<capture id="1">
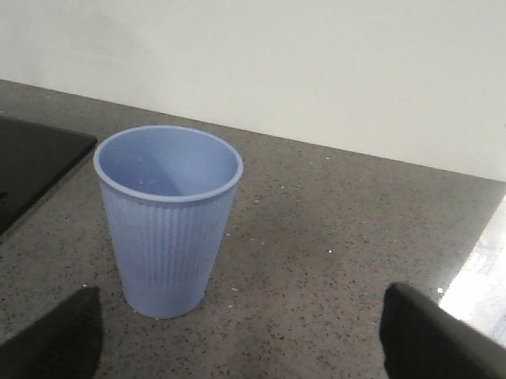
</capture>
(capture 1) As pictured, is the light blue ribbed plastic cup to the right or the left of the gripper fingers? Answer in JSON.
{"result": "left"}
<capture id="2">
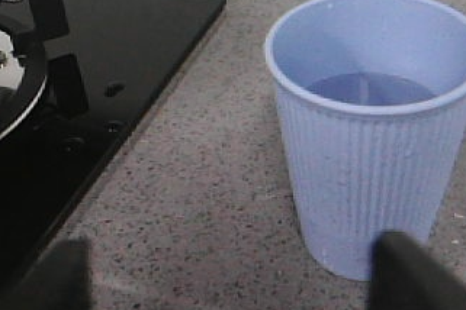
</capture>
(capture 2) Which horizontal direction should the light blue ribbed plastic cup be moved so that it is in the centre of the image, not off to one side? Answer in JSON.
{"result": "left"}
